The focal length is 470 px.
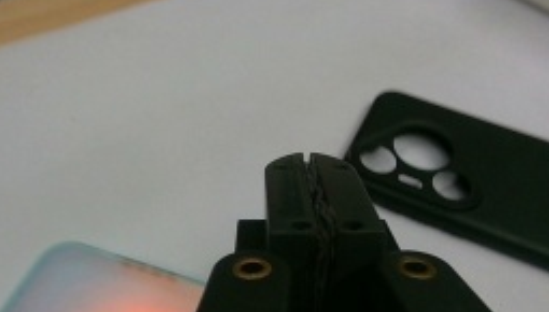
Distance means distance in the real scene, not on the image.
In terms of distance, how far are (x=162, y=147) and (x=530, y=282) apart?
0.181 meters

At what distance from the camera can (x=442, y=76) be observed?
29.4 centimetres

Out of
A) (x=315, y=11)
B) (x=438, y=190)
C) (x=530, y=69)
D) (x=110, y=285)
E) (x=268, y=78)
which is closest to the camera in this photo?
(x=110, y=285)

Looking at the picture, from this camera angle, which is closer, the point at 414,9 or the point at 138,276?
the point at 138,276

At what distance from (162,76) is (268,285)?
0.231m

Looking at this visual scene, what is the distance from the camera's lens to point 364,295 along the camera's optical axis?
0.260 ft

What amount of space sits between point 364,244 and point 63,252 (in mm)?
159

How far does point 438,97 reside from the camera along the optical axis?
27.9 cm

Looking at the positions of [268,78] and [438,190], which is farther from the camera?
[268,78]

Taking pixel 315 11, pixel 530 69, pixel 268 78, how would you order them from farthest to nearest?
1. pixel 315 11
2. pixel 530 69
3. pixel 268 78

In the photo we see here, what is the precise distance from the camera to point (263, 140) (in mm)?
247

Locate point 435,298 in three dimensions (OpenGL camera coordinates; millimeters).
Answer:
(23, -20, -66)

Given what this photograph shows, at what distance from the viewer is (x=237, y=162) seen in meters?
0.235

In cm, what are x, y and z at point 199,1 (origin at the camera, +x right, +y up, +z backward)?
(-5.4, 11.1, -33.9)

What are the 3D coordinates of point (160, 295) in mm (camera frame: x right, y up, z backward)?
(-46, -56, -184)

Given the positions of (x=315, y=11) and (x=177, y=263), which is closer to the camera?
(x=177, y=263)

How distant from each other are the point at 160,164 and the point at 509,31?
26.0 cm

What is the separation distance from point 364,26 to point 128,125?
176mm

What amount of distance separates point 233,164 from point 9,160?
0.363 feet

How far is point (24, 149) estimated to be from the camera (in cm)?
23.3

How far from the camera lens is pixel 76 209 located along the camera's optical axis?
0.210m

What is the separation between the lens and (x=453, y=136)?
0.242 meters

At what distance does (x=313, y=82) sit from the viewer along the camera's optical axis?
281 mm
